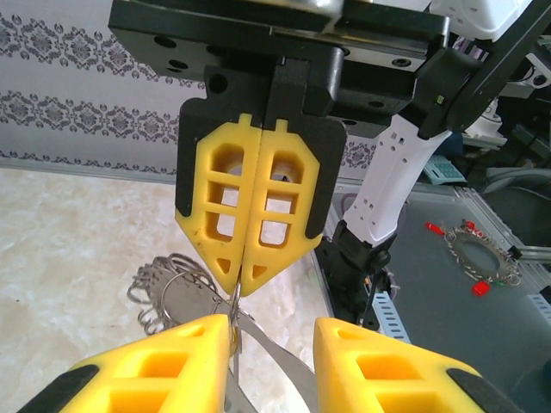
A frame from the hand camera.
<question>Between the white arm link at pixel (392, 181) and the pale marbled table at pixel (60, 258), what's closest to the camera? Reply in plain English.</question>
<answer>The white arm link is closest.</answer>
<question>What's the z-distance of point (43, 159) from the camera? Reply in plain English.</question>
<answer>The depth is 28.0 in.</answer>
<question>camera to point (61, 133) distance pls
Reply in plain English.</question>
<answer>About 26.7 in from the camera.</answer>
<question>Is point (500, 214) farther from the camera than point (351, 334), or is it the other way around? Reply in plain English.</question>
<answer>Point (500, 214) is the farther one.</answer>
<question>Compared with point (374, 249), is point (465, 376) farther from the camera?</question>
<answer>No</answer>
<question>Using depth, how far is the white arm link at pixel (392, 181) from the pale marbled table at pixel (60, 258)? Reply in plain English.</question>
<answer>19.2 in</answer>
<question>How far does point (370, 183) lie from the point of view of this shot? Reply in plain English.</question>
<answer>Point (370, 183) sits about 17.6 in away.</answer>
